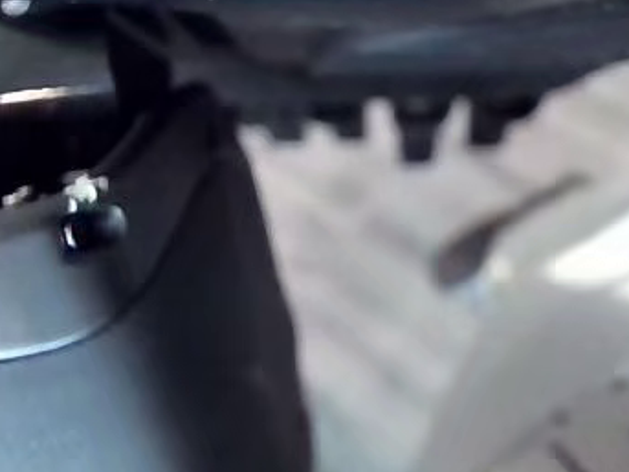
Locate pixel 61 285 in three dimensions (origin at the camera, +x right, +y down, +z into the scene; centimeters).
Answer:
(-2.2, 0.4, 5.0)

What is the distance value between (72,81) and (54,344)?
0.025m

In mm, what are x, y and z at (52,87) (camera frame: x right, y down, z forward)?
(-25, -14, 53)

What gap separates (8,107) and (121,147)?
0.041 feet

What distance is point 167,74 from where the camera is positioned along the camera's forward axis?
63mm

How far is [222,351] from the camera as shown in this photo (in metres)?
0.063

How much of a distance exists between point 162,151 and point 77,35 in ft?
0.047

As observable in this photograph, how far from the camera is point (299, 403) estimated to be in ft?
0.262

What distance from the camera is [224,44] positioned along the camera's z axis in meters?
0.064

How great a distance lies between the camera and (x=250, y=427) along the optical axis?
6.7cm

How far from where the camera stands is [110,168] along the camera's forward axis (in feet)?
0.165

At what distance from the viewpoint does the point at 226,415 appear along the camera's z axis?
64 millimetres

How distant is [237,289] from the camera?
0.066 m

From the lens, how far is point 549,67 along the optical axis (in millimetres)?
68

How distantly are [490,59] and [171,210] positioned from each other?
1.64 inches

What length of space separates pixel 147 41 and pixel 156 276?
26 millimetres

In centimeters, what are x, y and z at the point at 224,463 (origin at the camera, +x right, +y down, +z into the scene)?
(-1.0, 2.5, 6.4)
